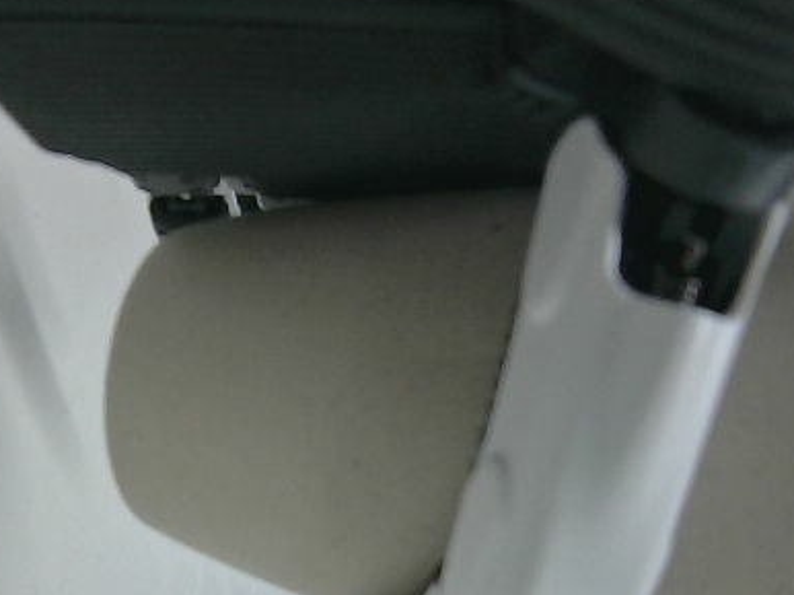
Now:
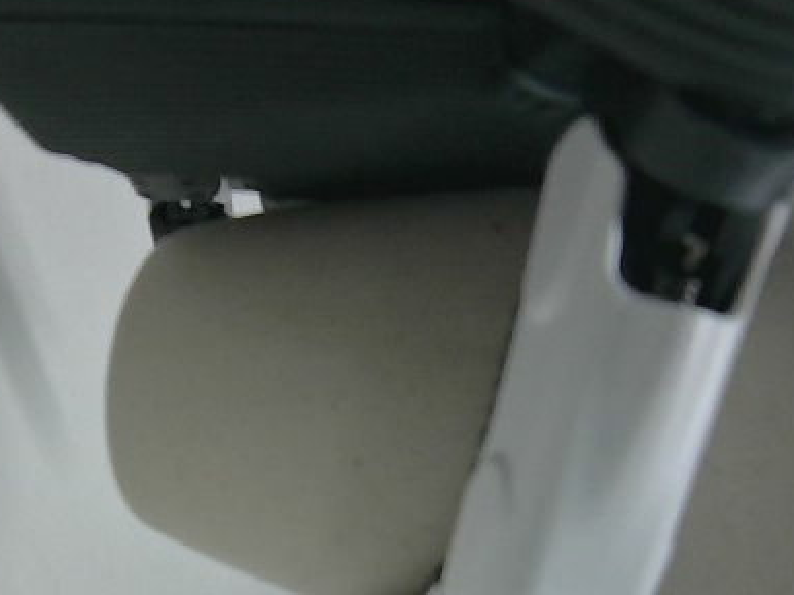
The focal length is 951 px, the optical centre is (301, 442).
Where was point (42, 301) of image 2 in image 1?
[26, 385]
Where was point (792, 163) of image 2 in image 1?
on the gripper
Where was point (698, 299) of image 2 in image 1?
on the gripper
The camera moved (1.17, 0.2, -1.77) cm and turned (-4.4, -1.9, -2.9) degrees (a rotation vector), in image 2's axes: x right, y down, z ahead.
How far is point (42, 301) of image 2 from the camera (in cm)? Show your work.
In image 1: (26, 385)
Lens distortion: small
With the camera's turn undone = (26, 385) rotated by (4.4, 1.9, 2.9) degrees = (63, 299)
Disparity in x = 63 - 42 = 21 px
Pixels from centre = 63 - 301 = -238 px
Depth = (focal length * move right - pixels from centre * move ahead) / disparity = (951 * 1.17 - (-238) * (-1.77)) / 21 = (1112.67 - 421.26) / 21 = 691.41 / 21 = 32.9 cm
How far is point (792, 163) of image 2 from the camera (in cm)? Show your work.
In image 1: it moves with the camera, so can't triangulate
Depth ≈ 6.9 cm
